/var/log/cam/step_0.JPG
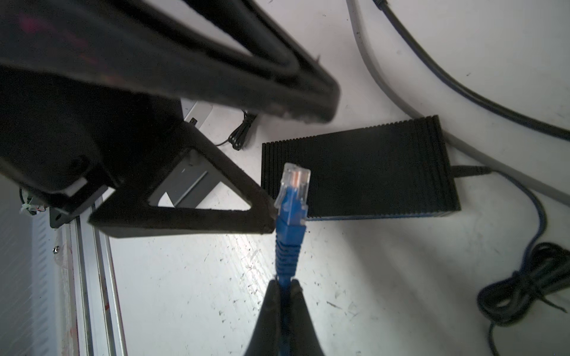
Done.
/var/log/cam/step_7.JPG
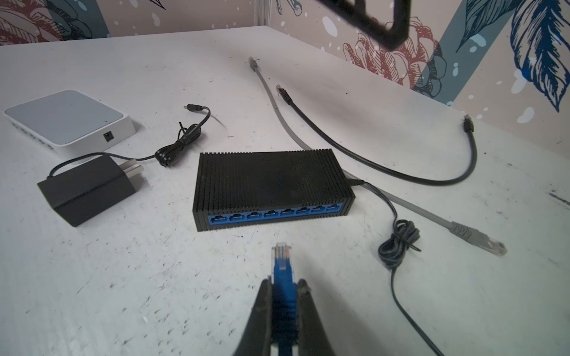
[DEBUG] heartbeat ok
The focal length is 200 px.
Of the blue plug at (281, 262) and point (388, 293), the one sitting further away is point (388, 293).
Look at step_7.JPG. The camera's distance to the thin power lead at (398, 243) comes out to 158mm.
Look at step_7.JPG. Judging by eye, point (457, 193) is 243mm from the camera.
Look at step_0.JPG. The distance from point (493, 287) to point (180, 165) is 189mm.
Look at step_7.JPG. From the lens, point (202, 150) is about 238mm away.
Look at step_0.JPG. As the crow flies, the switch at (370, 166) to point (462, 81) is 114mm.
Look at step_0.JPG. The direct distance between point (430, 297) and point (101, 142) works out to 205mm.
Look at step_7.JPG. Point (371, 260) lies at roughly 173mm from the camera.
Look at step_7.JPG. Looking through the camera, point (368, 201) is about 217mm away.
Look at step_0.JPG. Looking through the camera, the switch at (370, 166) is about 151mm away.
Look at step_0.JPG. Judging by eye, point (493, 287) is 115mm from the camera.
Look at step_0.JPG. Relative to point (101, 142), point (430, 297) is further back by 63mm.
